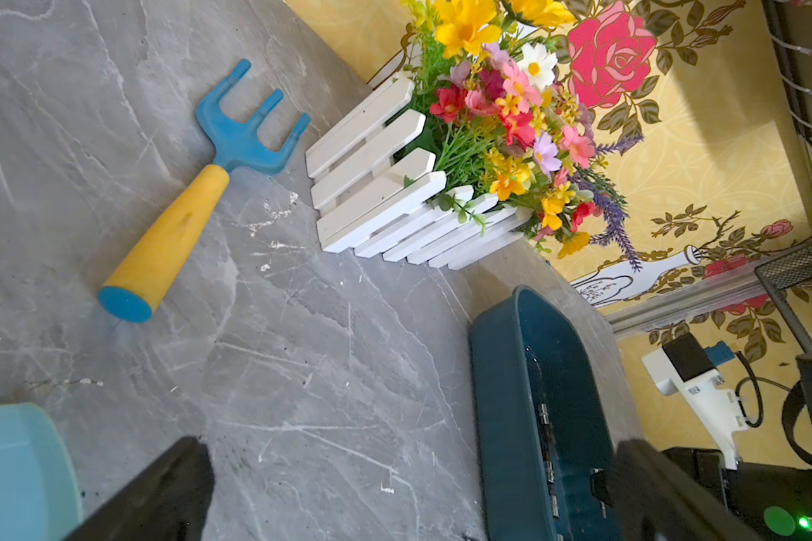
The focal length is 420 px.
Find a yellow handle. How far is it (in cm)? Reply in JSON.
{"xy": [133, 289], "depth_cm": 19.8}
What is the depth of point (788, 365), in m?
0.712
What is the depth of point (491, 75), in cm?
27.6
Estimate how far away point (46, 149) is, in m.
0.216
